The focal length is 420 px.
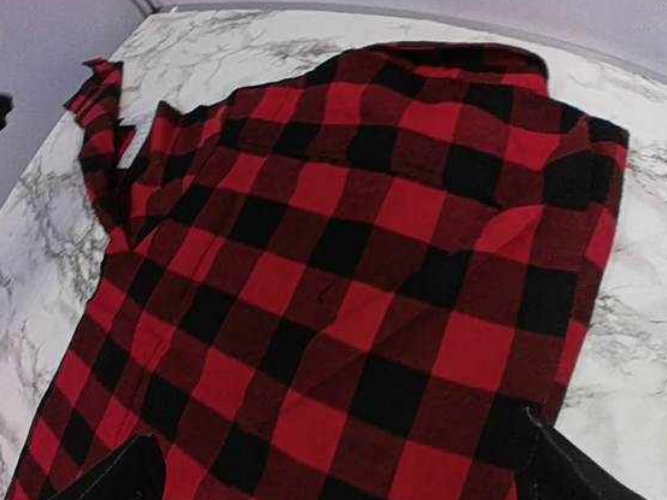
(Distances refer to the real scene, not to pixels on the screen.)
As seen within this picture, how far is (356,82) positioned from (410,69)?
52mm

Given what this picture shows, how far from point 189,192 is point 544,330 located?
304mm

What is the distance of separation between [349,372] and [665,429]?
0.656 ft

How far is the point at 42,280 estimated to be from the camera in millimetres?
388

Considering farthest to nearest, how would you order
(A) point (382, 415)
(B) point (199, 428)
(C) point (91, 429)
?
(C) point (91, 429) > (B) point (199, 428) > (A) point (382, 415)

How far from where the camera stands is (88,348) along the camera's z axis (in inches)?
12.68

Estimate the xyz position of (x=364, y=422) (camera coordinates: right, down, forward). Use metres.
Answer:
(0.018, 0.098, 0.223)

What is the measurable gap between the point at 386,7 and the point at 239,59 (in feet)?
0.588

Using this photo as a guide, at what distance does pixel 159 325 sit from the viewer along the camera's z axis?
306mm

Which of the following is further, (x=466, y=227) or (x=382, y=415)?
(x=466, y=227)

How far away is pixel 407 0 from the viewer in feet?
1.296

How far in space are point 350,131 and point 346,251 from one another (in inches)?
3.95

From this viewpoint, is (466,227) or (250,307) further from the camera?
(250,307)

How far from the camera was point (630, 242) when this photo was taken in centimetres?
22.9

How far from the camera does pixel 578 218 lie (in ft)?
0.721

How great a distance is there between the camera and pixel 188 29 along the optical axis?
511mm

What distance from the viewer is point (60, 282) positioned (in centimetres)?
37.5

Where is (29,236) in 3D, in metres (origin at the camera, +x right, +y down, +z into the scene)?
(-0.388, -0.017, 0.434)

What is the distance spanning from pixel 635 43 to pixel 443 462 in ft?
1.235

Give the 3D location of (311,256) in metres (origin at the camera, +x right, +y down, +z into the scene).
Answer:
(-0.015, 0.004, 0.291)

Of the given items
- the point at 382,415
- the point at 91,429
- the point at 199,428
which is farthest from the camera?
the point at 91,429

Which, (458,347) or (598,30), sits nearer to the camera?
(458,347)

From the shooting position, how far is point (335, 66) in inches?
13.13
